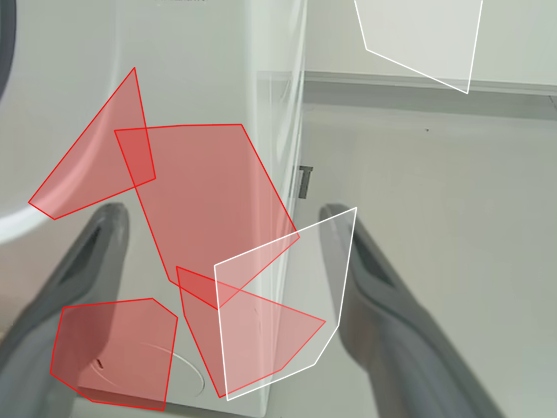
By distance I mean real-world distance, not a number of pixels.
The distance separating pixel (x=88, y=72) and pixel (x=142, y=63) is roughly 44 mm.
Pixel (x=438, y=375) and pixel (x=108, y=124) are 238 mm apart.
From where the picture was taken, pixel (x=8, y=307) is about 396 mm away.
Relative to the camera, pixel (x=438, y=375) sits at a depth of 75 mm.
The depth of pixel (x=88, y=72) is 263 mm.
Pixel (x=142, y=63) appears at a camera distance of 242 mm.
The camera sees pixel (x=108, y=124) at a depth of 266 mm.
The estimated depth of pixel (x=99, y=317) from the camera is 85 mm.
